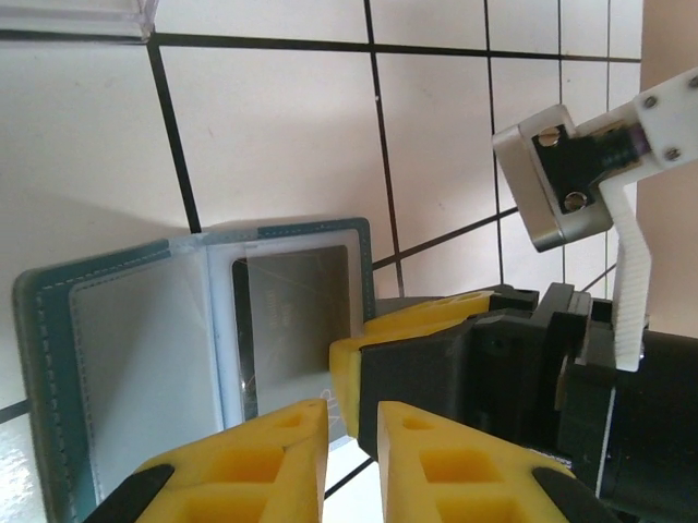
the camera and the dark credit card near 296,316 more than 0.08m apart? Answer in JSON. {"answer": true}
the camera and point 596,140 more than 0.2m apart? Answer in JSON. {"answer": false}
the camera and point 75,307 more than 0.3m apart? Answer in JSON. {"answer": false}
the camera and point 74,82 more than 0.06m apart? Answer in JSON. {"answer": true}
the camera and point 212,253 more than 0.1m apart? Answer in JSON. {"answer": true}
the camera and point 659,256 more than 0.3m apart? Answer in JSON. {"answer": true}
